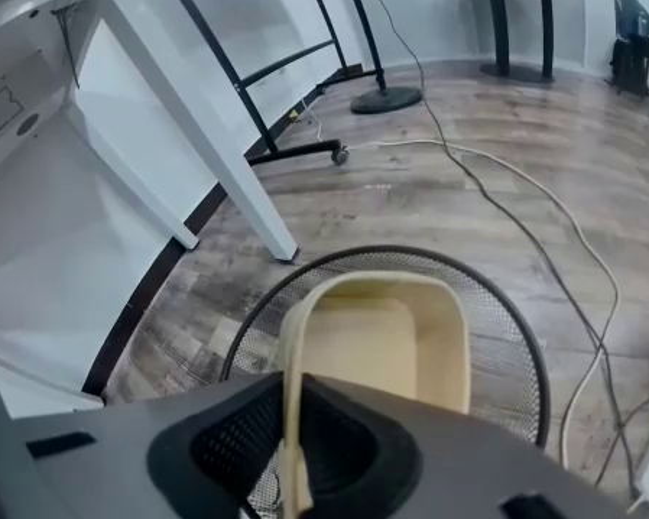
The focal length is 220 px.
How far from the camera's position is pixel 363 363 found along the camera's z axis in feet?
0.469

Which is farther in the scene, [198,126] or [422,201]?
[422,201]

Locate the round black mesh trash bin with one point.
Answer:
(521, 346)

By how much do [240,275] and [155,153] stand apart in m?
0.613

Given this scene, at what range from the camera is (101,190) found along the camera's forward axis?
498mm

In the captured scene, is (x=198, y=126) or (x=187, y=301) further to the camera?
(x=187, y=301)

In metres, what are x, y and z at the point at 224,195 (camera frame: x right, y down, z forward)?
(-0.485, -0.318, 0.980)

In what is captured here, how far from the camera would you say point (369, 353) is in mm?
145

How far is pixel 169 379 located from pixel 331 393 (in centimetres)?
65.5

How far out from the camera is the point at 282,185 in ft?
2.819

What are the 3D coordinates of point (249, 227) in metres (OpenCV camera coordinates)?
(-0.273, -0.118, 0.761)

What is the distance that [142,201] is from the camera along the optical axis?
1.911ft

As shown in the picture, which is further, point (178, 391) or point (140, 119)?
point (140, 119)

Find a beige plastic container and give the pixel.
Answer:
(389, 337)

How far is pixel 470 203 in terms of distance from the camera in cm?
51.3

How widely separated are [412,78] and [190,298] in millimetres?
1956

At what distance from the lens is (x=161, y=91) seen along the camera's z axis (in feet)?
0.784

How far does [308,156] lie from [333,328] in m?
0.956

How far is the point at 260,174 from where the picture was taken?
1.010 m
